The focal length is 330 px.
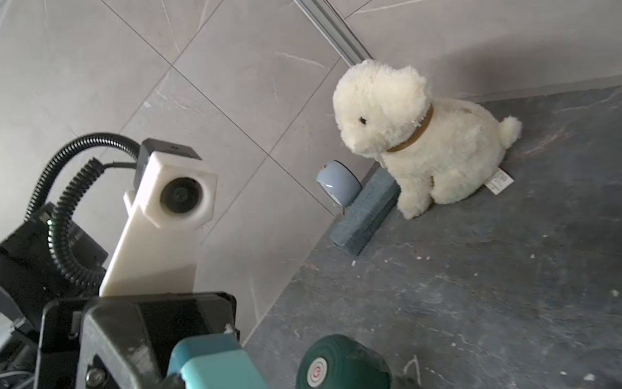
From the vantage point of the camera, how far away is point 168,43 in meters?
0.613

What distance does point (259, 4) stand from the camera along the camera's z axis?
0.662m

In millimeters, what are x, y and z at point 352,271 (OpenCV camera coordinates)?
(67, 119, 556)

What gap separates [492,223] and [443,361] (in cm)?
16.6

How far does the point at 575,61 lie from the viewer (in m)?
0.429

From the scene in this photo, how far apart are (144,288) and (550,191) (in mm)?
421

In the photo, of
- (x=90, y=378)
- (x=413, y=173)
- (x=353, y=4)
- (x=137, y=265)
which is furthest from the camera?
(x=353, y=4)

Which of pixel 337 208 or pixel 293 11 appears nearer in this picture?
pixel 293 11

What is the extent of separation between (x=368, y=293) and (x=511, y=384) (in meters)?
0.220

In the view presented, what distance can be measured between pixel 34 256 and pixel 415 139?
40.3 cm

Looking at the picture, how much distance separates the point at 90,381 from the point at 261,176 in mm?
598

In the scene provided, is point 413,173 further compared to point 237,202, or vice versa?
point 237,202

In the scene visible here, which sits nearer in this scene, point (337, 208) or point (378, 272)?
point (378, 272)

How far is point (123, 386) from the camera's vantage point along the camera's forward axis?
0.119 meters

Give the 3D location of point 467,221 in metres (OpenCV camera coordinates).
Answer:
(0.203, 0.033, 0.447)

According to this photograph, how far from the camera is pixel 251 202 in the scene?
0.722m

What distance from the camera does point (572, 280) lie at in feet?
1.043

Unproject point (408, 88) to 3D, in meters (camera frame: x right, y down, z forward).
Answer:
(0.104, -0.106, 0.365)

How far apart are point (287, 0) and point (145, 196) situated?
0.645 meters

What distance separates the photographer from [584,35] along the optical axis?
403 millimetres

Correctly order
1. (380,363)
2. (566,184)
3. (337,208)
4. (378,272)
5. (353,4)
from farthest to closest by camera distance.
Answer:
(337,208) → (353,4) → (378,272) → (566,184) → (380,363)

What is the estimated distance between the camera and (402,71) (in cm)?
37.5

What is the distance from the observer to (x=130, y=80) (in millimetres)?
598
